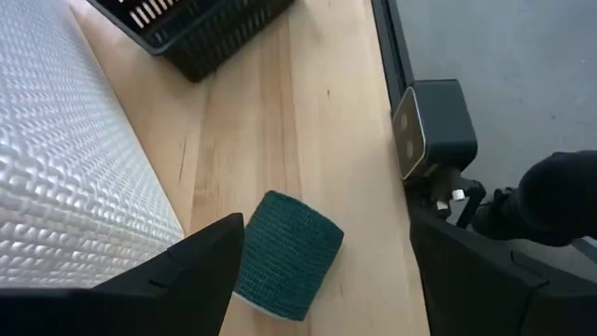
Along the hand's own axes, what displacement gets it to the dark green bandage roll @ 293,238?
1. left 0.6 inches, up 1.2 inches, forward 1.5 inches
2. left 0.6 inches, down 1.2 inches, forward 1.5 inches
2.

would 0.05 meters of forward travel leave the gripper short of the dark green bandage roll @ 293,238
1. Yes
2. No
2.

